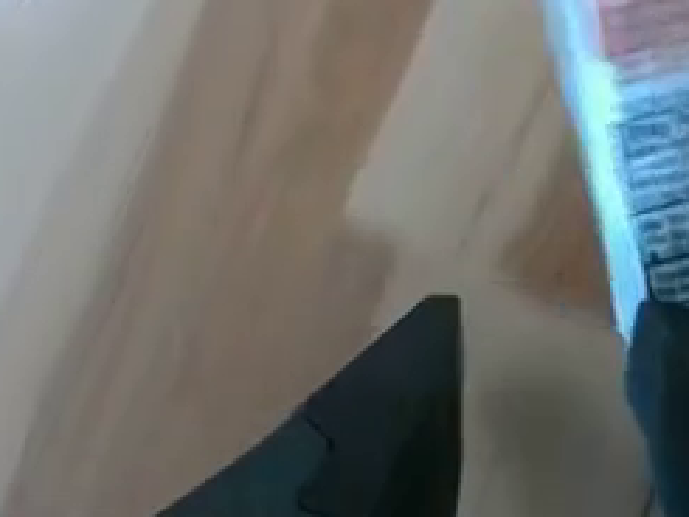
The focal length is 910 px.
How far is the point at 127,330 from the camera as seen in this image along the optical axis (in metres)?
0.128

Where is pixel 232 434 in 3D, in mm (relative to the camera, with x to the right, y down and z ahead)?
(-13, 22, 120)

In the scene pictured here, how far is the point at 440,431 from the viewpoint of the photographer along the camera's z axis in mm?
84

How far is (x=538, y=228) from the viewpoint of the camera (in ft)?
0.360

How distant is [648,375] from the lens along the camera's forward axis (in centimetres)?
9.8

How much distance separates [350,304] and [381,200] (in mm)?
14

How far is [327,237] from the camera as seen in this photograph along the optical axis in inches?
4.72

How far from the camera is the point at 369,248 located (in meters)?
0.117

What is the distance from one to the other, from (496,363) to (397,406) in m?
0.036

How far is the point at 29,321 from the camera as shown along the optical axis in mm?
134

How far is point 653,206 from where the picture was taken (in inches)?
4.08

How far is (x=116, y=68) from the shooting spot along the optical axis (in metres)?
0.137

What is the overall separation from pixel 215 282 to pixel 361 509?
69mm

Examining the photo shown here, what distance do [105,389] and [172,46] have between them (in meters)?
0.049

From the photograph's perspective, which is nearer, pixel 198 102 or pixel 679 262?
pixel 679 262

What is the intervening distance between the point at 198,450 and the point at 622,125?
67 mm

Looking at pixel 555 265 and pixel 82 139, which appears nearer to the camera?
pixel 555 265

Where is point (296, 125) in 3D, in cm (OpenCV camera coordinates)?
(-0.6, -1.8, 12.5)

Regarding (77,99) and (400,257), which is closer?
(400,257)

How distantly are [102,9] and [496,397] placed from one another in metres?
0.083

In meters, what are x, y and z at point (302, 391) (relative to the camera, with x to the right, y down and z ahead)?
(-0.005, 0.016, 0.117)
